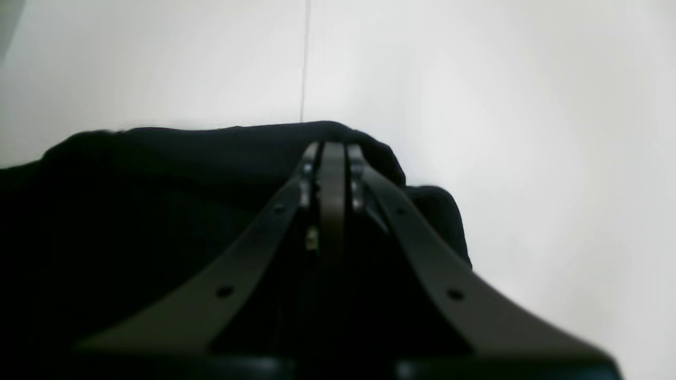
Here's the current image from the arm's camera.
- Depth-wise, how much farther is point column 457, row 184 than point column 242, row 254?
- approx. 6.0 inches
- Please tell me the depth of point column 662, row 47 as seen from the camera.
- approx. 8.1 inches
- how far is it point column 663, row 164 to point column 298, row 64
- approx. 11.2 inches
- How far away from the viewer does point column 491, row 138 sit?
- approx. 8.7 inches
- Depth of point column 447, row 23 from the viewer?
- approx. 9.5 inches
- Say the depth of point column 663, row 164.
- approx. 7.6 inches
